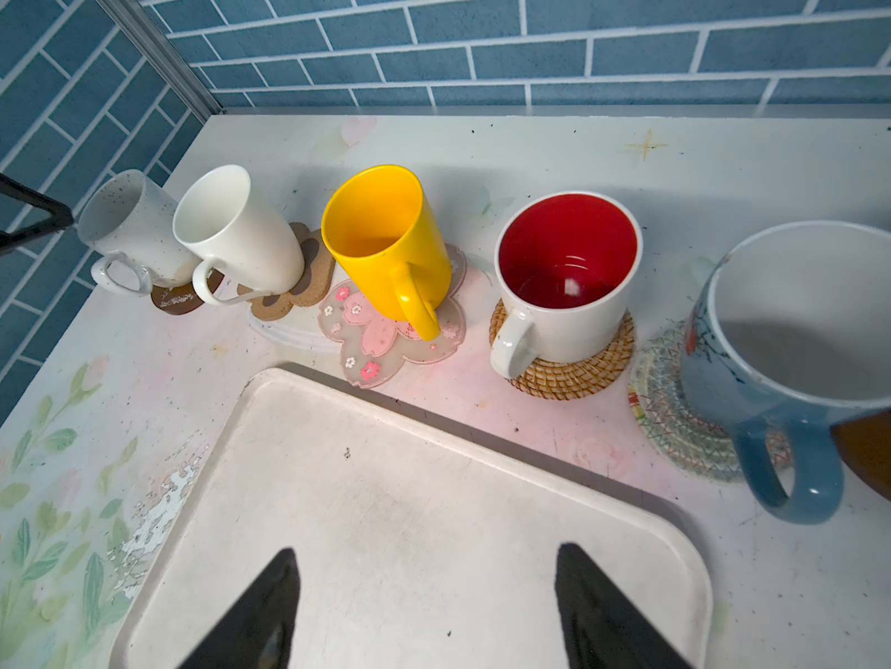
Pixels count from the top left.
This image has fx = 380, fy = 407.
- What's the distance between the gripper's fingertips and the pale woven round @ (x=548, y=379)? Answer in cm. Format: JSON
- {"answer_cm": 22.0}
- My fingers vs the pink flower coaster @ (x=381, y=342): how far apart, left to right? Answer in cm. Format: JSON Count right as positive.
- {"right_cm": -3.7}
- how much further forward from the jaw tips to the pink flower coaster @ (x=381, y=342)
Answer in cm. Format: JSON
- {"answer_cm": 25.4}
